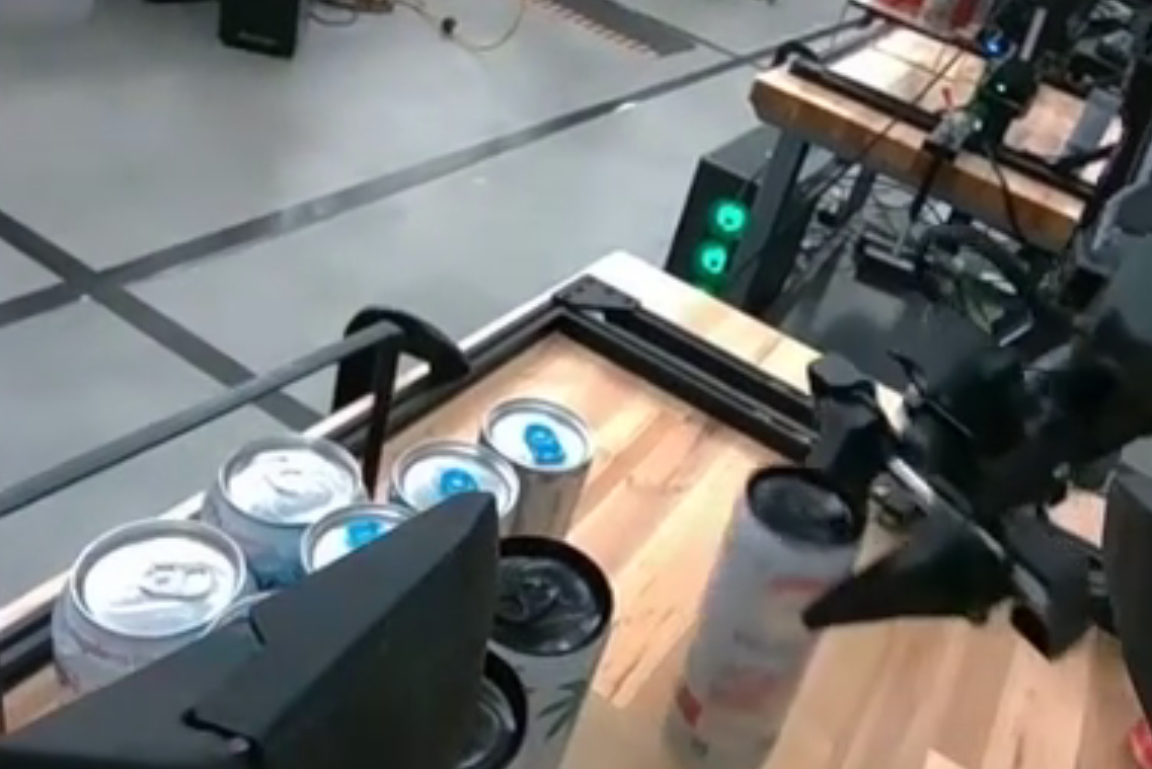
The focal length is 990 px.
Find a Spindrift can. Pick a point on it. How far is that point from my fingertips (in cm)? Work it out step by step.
Where the fingertips would meet: at (781, 538), depth ≈ 11.0 cm
Spindrift can: at (788, 554), depth ≈ 41.3 cm
Ahead = object depth - fingertip depth = 41.3 - 11.0 = 30.3 cm
Right of the fingertips ≈ 3.1 cm
Down from the fingertips ≈ 6.0 cm
Straight-line distance = √(ahead² + right² + down²) = √(30.3² + 3.1² + 6.0²) = 31.0 cm
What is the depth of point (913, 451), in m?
0.46
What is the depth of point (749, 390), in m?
0.86
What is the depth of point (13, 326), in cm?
193.0
